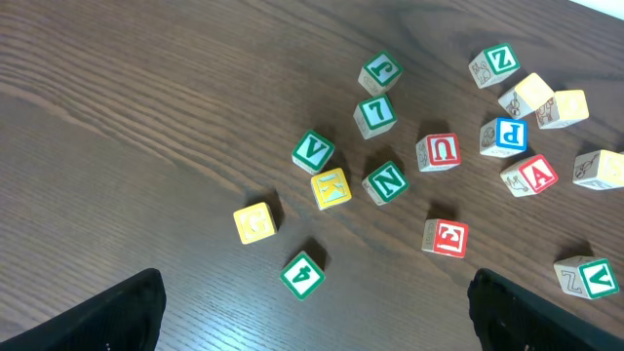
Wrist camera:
quick q: the spot at pixel <443, 228> farther from cam than the spot at pixel <100, 59>? Reply YES or NO.

NO

Camera-to-spot at pixel <336, 77> range in inches? Round it.

13 inches

please estimate depth for the spot at pixel <551, 246>
(Unit: inches) Round it.

12 inches

